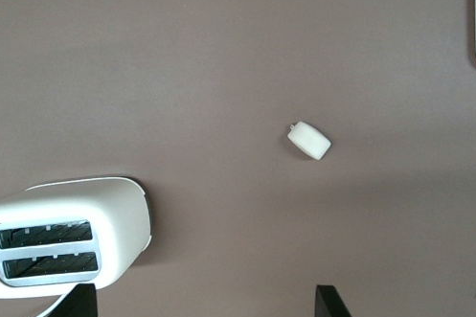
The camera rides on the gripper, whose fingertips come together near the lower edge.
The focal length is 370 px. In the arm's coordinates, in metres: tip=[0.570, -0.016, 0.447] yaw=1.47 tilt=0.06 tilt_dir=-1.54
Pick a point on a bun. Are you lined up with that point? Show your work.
Bun: pixel (309, 140)
Going straight down, the gripper lands at: (238, 179)
Offset right in the picture ~ 0.109 m
Offset up in the picture ~ 0.061 m
Picture right, in the arm's axes = (cos(yaw), sin(yaw)) = (cos(1.47), sin(1.47)) = (0.101, 0.995)
Picture up, in the arm's axes = (-sin(yaw), cos(yaw)) = (-0.995, 0.101)
Move = offset right * picture right + offset up * picture up = 0.109 * (0.101, 0.995) + 0.061 * (-0.995, 0.101) = (-0.050, 0.115) m
Target = tip + move = (0.570, -0.016) + (-0.050, 0.115) = (0.520, 0.099) m
Length of the move = sqrt((-0.050)**2 + 0.115**2) = 0.125 m
Lined up (within 0.02 m)? 0.125 >= 0.02, so no
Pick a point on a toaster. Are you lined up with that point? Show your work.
Toaster: pixel (54, 244)
Going straight down, the gripper lands at: (238, 179)
Offset right in the picture ~ -0.233 m
Offset up in the picture ~ -0.062 m
Picture right, in the arm's axes = (cos(yaw), sin(yaw)) = (cos(1.47), sin(1.47)) = (0.101, 0.995)
Picture up, in the arm's axes = (-sin(yaw), cos(yaw)) = (-0.995, 0.101)
Move = offset right * picture right + offset up * picture up = -0.233 * (0.101, 0.995) + (-0.062) * (-0.995, 0.101) = (0.038, -0.238) m
Target = tip + move = (0.570, -0.016) + (0.038, -0.238) = (0.608, -0.254) m
Length of the move = sqrt(0.038**2 + (-0.238)**2) = 0.241 m
Lined up (within 0.02 m)? 0.241 >= 0.02, so no
